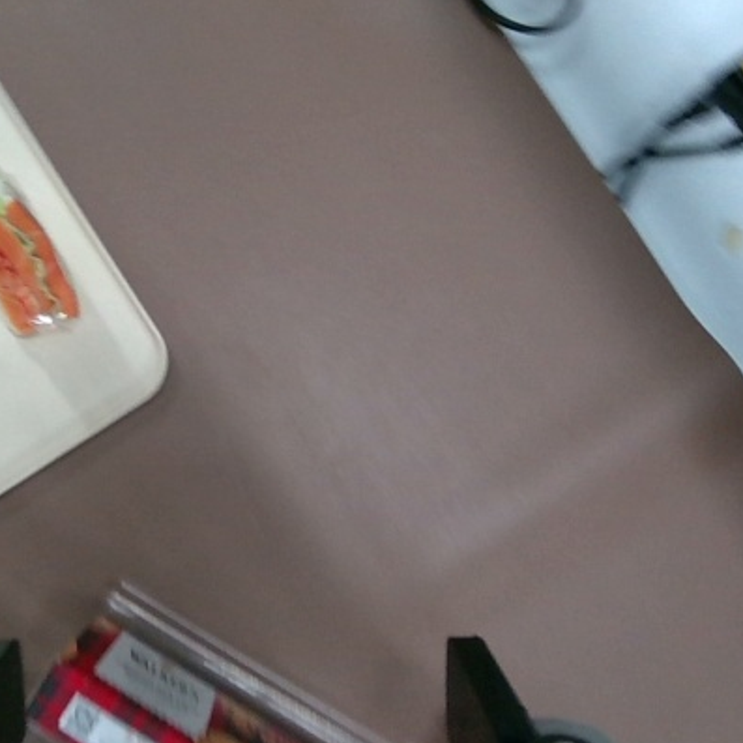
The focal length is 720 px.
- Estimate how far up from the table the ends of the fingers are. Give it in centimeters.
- 35.2 cm
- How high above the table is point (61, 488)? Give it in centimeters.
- 0.0 cm
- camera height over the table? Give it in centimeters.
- 50.9 cm
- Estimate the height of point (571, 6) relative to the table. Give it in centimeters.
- 3.0 cm
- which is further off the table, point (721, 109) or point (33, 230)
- point (721, 109)
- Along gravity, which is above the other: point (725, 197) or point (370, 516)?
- point (725, 197)
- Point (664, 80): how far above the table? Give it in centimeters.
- 5.7 cm
